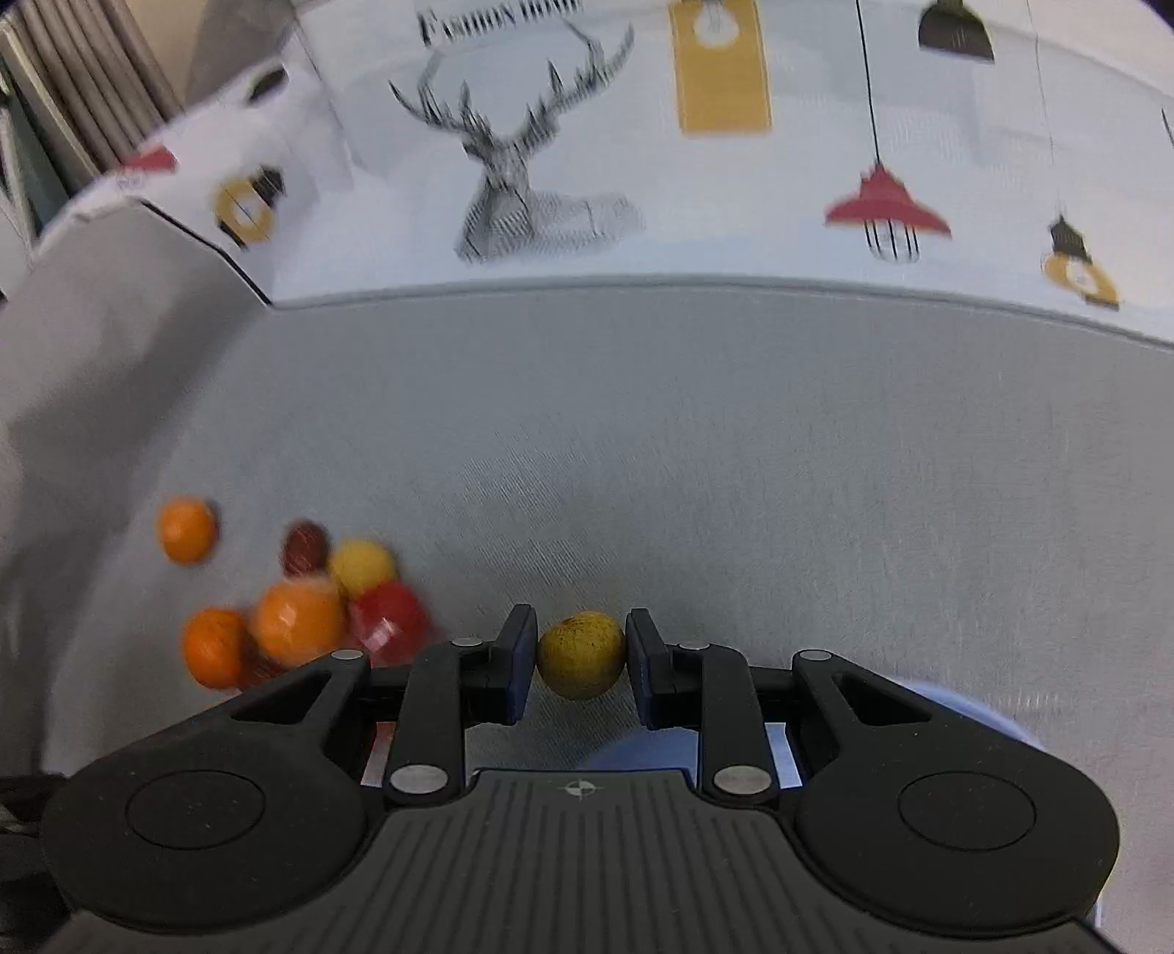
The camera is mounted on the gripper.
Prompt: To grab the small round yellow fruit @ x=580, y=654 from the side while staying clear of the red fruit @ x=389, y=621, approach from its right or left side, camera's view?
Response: right

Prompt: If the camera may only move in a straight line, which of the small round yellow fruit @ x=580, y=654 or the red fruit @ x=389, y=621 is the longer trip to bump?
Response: the red fruit

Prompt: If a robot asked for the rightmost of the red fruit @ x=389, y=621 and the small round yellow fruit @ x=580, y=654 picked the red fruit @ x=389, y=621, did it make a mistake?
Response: yes

